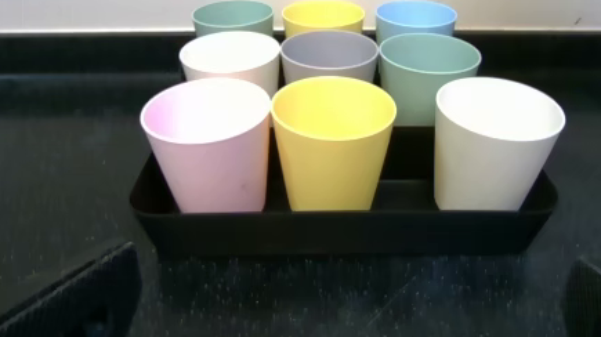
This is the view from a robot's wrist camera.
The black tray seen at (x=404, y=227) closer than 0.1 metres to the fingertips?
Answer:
No
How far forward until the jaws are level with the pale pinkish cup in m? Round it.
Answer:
0.19
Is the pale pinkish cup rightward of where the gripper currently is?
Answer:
No
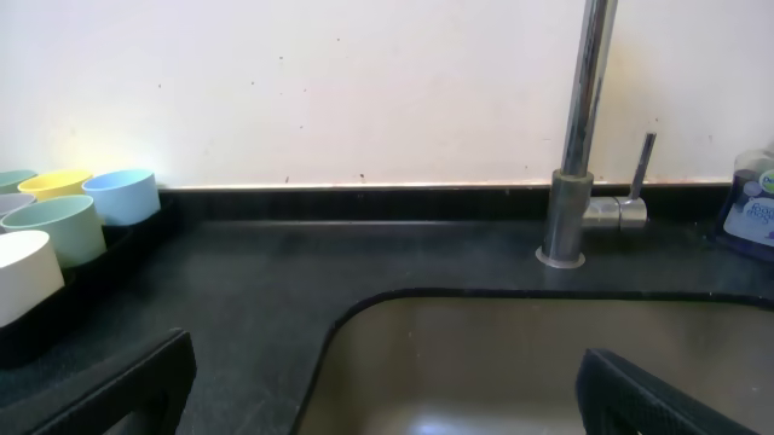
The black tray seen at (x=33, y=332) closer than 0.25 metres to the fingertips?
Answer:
No
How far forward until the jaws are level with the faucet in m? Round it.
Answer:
0.27
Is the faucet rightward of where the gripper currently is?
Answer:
Yes
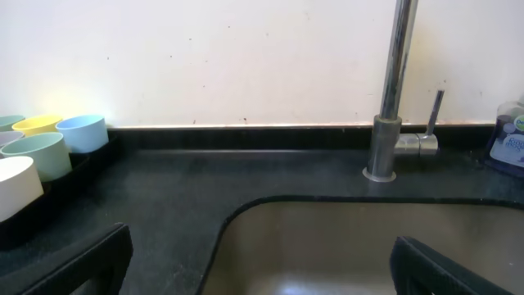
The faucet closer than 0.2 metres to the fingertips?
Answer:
No
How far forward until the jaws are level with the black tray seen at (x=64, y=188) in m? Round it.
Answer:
0.24
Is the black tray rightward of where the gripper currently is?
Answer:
No
